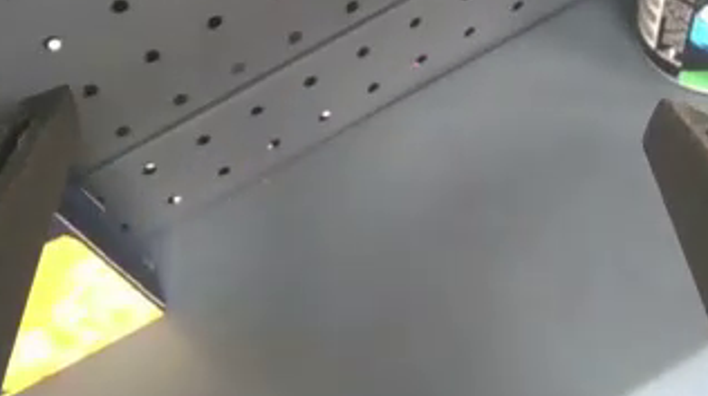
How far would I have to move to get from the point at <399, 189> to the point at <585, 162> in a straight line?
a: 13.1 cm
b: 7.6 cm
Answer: b
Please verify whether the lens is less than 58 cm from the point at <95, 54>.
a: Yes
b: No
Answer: a
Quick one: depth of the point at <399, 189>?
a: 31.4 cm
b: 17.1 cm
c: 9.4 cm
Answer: a
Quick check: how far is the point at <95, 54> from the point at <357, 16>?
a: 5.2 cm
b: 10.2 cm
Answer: b
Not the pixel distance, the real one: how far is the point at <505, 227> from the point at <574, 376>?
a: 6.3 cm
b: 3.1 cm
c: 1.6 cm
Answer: a
